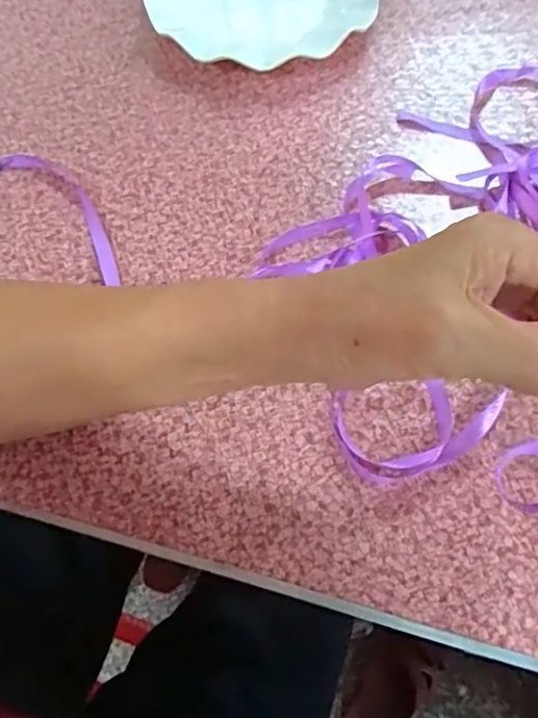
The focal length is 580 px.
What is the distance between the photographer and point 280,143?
16.14 inches

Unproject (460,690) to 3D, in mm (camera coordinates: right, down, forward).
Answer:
(298, 499, 905)

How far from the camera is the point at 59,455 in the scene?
0.333m

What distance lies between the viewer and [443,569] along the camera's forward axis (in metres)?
0.292

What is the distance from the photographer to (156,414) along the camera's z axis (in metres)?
0.337

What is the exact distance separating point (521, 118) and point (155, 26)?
0.938 feet

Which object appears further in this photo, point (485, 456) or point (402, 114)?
point (402, 114)

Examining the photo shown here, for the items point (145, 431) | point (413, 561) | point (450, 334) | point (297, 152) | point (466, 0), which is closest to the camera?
point (450, 334)

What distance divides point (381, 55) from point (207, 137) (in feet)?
0.514

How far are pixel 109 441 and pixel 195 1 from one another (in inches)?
13.76

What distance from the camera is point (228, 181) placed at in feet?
1.316

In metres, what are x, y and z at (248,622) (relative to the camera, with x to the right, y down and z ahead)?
(-0.014, 0.225, 0.526)

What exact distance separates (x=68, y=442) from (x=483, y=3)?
1.512ft

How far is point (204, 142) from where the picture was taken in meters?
0.417

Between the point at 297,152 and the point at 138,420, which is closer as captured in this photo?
the point at 138,420

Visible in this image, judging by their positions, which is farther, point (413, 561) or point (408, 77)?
point (408, 77)

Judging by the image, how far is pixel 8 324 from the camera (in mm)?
264

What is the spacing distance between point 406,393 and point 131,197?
0.228m

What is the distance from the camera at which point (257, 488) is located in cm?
31.7

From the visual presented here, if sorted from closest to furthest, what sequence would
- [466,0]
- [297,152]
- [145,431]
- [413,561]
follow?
[413,561], [145,431], [297,152], [466,0]

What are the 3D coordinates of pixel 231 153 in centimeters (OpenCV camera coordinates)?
(-2.4, -14.9, 41.1)

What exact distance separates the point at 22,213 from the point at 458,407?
311 millimetres

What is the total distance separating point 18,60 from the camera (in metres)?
0.467
